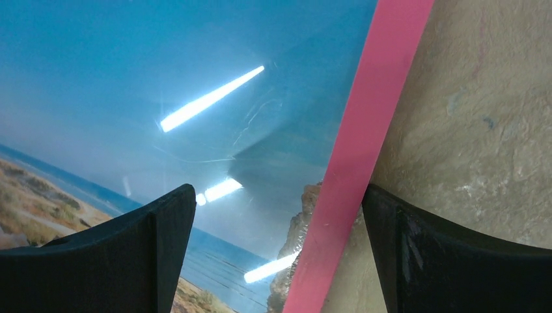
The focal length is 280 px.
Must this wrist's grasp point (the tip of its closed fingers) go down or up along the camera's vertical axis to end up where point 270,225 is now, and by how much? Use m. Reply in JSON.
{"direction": "down", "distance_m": 0.025}

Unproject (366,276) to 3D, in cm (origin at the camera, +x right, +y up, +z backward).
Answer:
(5.0, -6.8, -16.6)

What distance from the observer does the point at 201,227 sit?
0.195 meters

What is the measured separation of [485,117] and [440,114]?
0.019 m

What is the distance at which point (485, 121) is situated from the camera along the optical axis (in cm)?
12.8

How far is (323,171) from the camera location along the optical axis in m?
0.158

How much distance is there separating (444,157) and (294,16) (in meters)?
0.102

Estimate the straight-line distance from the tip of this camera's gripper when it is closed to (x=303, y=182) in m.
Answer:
0.021

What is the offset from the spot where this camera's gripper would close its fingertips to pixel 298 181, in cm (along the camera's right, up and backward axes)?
(1.2, 0.3, -1.5)

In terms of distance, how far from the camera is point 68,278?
6.1 centimetres

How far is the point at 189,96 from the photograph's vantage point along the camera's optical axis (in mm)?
172

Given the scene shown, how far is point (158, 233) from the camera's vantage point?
4.10 inches

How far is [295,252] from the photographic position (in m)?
0.174

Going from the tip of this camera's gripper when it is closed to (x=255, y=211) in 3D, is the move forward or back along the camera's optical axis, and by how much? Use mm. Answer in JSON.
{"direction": "forward", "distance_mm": 28}

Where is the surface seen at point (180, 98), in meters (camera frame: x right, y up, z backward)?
(-0.062, 0.039, -0.174)

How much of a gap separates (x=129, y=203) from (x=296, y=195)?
127 millimetres

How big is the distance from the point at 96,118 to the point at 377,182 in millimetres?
194

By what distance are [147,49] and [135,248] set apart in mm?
133

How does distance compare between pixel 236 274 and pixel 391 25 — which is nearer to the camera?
pixel 391 25

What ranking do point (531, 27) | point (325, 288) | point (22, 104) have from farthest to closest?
1. point (22, 104)
2. point (325, 288)
3. point (531, 27)

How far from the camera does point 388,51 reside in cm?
12.4

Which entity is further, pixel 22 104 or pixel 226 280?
pixel 22 104

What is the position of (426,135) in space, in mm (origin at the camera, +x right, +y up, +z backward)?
(71, 13, -138)

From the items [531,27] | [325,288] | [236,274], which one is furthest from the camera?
[236,274]

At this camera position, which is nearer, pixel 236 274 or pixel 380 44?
pixel 380 44

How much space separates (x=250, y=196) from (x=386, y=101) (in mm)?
96

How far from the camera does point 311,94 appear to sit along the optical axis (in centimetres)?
14.9
